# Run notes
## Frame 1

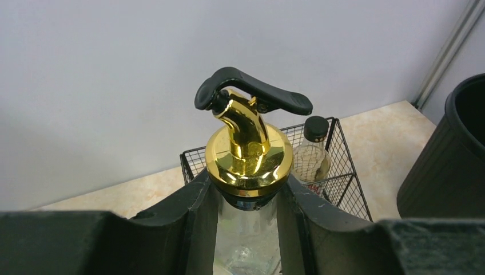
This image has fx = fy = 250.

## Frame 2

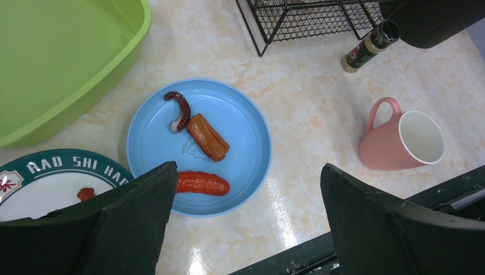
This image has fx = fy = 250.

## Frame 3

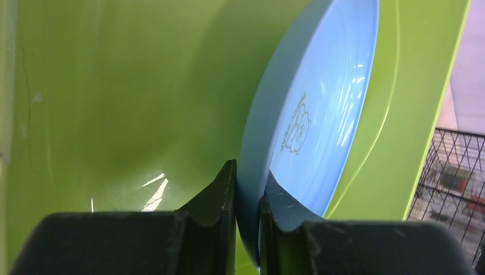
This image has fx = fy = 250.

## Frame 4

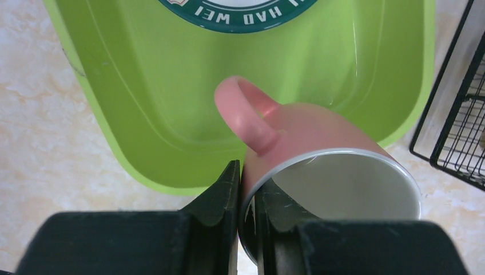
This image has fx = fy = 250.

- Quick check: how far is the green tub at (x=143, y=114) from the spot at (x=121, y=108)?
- 0.031 m
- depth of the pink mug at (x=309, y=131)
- 0.116 m
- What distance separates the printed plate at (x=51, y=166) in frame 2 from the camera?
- 0.296 m
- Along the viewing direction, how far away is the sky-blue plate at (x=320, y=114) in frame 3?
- 0.188 m
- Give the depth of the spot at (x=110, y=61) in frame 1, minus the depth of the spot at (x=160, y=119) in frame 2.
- 0.057 m
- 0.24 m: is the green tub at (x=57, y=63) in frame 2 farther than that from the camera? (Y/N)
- Y
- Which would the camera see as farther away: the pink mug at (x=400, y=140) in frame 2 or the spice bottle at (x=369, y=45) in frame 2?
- The spice bottle
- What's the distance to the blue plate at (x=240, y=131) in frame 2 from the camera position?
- 0.386 m
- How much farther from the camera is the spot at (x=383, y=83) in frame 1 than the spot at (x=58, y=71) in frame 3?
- 0.562 m
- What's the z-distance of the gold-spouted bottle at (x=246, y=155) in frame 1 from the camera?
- 0.095 m
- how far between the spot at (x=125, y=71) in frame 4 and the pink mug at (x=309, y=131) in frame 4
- 0.209 m
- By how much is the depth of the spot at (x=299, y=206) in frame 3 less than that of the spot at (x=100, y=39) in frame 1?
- 0.300 m
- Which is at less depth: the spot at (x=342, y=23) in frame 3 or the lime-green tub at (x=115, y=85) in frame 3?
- The lime-green tub at (x=115, y=85) in frame 3
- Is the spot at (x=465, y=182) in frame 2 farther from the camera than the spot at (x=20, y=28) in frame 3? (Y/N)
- Y
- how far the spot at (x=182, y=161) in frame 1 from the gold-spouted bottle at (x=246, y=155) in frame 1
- 0.295 m
